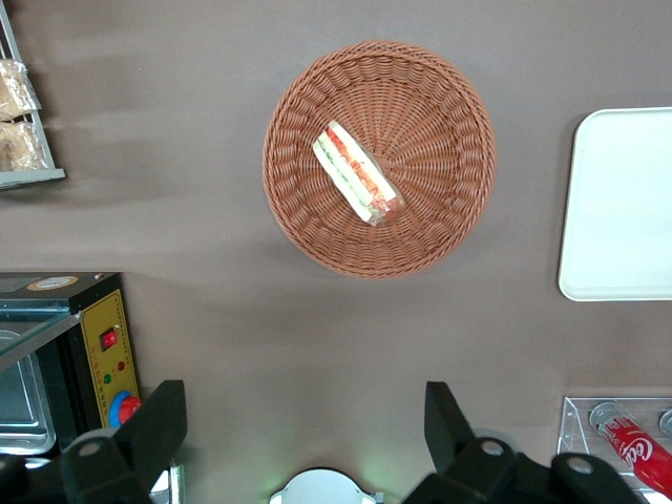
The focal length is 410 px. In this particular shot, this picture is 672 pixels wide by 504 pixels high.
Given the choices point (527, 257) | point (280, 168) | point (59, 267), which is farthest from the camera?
point (59, 267)

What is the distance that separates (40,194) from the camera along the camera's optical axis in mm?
606

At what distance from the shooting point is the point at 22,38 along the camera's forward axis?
0.548m

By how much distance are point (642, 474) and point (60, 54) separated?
0.961 meters

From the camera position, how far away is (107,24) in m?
0.538

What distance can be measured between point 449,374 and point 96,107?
2.150 feet

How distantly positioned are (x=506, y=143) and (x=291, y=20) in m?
0.327

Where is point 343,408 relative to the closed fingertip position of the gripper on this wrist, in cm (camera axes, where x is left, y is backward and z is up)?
(-2.0, -51.0, -19.8)

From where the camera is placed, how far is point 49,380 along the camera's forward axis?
1.780 ft

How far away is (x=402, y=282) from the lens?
60.9 cm

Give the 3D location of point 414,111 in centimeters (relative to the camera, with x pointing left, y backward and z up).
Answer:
(-9.8, -53.1, 19.0)

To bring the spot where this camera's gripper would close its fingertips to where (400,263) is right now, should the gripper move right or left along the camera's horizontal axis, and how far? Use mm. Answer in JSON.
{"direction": "right", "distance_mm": 96}

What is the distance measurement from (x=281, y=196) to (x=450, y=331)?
326 millimetres

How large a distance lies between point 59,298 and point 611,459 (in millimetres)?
867

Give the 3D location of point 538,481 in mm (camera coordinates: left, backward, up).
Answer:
(-48, -98, -54)

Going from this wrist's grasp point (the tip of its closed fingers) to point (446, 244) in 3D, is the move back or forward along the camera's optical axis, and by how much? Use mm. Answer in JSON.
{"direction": "forward", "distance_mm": 372}

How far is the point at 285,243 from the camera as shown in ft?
1.981

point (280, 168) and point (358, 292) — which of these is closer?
point (280, 168)

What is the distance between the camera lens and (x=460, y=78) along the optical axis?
47.7 cm

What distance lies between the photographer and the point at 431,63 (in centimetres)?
47.4

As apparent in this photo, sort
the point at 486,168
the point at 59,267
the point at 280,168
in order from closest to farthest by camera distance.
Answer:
the point at 486,168, the point at 280,168, the point at 59,267

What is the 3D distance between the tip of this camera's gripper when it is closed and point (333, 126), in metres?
0.415

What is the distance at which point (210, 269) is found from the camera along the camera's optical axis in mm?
621

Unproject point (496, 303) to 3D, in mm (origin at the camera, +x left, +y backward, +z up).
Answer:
(-236, -610, -70)

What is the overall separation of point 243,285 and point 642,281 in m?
0.588

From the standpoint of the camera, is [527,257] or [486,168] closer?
[486,168]

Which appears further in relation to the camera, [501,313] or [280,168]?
[501,313]
